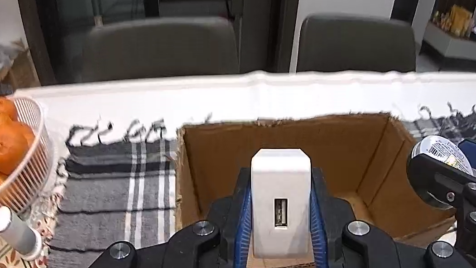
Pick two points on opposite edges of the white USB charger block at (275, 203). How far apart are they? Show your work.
True size ≈ 2.0 cm
Edge pixels: (252, 203), (309, 203)
Size in the image = 309 - 252 = 57 px
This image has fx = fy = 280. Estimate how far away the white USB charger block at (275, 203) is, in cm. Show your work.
Depth = focal length · true size / size in the image = 280 · 2.0 / 57 = 9.8 cm
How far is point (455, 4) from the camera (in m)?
2.378
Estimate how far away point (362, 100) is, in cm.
58.0
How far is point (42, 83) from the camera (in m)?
1.231
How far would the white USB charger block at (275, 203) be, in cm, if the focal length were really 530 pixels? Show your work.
Depth = focal length · true size / size in the image = 530 · 2.0 / 57 = 18.6 cm
